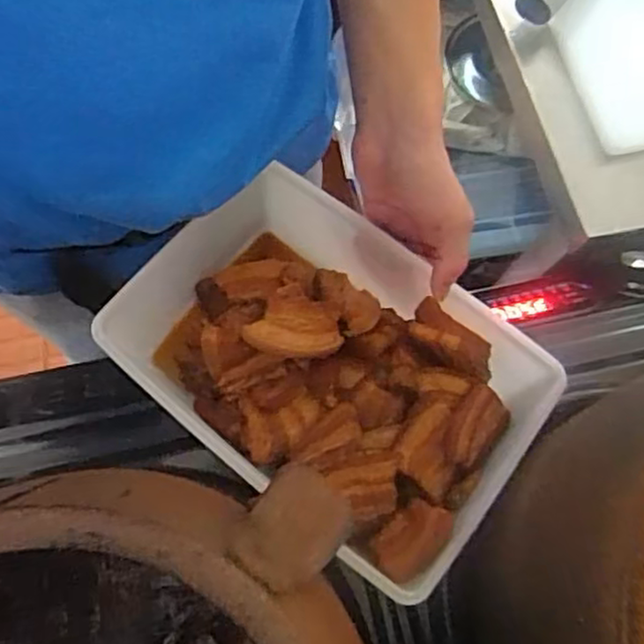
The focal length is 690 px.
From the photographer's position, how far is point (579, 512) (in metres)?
0.34

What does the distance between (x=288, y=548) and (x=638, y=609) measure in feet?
0.42

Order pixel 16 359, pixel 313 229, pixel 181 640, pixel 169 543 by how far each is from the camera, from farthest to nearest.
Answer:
pixel 16 359 > pixel 313 229 > pixel 181 640 > pixel 169 543

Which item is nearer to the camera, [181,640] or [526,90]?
[181,640]

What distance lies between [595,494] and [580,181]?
13.33 inches

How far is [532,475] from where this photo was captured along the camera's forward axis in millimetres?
405

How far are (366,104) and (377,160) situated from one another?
1.43 inches

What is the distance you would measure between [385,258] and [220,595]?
0.923 ft

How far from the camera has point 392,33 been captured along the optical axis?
40.6 cm

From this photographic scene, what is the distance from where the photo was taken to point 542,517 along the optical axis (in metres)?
0.37

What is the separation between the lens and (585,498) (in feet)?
1.13

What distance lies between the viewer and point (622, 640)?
0.27 meters

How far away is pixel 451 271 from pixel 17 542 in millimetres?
282

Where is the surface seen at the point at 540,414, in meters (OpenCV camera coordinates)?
(0.133, 0.055, 0.434)

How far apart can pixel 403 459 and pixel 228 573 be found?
0.621 ft

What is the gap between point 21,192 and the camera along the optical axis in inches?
13.81

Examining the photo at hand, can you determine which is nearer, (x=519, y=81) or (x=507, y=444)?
(x=507, y=444)

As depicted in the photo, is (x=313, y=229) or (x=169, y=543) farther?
(x=313, y=229)

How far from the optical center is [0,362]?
1.28 meters

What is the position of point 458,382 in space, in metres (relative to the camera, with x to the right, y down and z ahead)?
(0.089, 0.038, 0.461)

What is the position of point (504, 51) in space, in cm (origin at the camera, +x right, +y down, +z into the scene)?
(17.7, -26.3, 65.2)

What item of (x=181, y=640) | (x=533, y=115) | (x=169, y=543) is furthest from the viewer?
(x=533, y=115)

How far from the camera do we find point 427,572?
400mm
